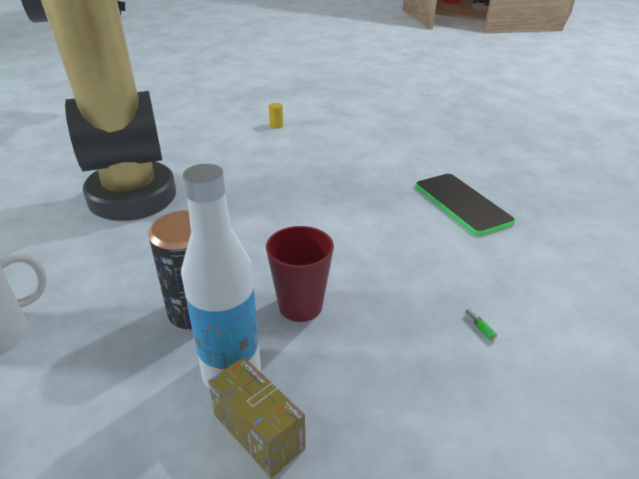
How distant is the cup at pixel (299, 280) from the mug at pixel (11, 306)?

Roughly 305 mm in a straight line.

Report the point-to-point distance between the battery at pixel (481, 324) and the phone at pixel (465, 204).

It's about 252 mm.

what is distance of the cup at pixel (299, 280) to the camera

The depth is 521 mm.

The phone at pixel (465, 204) is how far from the camera?

Close to 758 mm.

Please compute the straight-line distance between pixel (274, 271) and pixel (248, 260).

Roughly 103 mm.

How far into the scene is pixel (262, 464), counting from the camera?

Around 424 mm.

If I'm looking through this camera, how far away is the mug at pixel (11, 306)?

Estimated at 525 mm.

Give me the depth of pixel (349, 346).

Pixel (349, 346) sits about 542 mm away.

